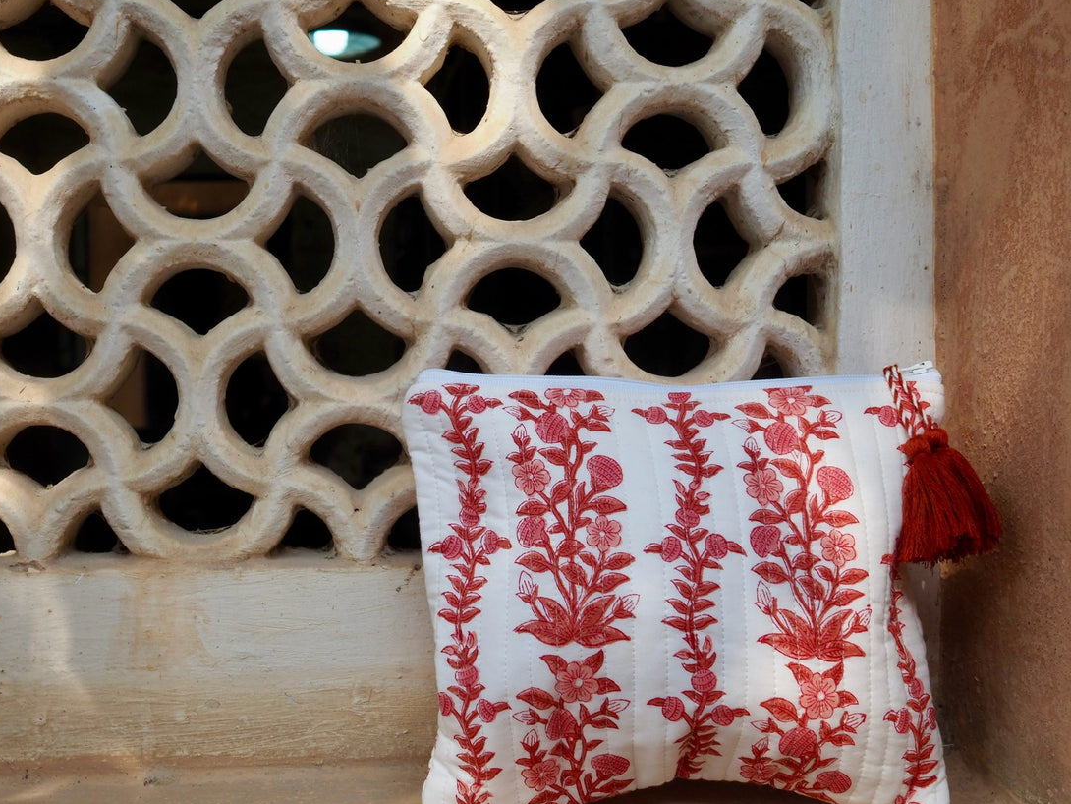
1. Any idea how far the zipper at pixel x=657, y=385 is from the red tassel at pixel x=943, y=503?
Close to 14.0 centimeters.
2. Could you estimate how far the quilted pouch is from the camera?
Its depth is about 56.4 centimeters.
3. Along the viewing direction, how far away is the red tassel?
55.4 centimeters.
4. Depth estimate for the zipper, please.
Somewhere near 60.3 centimeters.
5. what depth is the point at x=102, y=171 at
Roughly 64.3 centimeters from the viewpoint.
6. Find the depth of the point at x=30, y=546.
Approximately 64.2 centimeters.
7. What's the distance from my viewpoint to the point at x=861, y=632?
I'd say 56.6 centimeters.
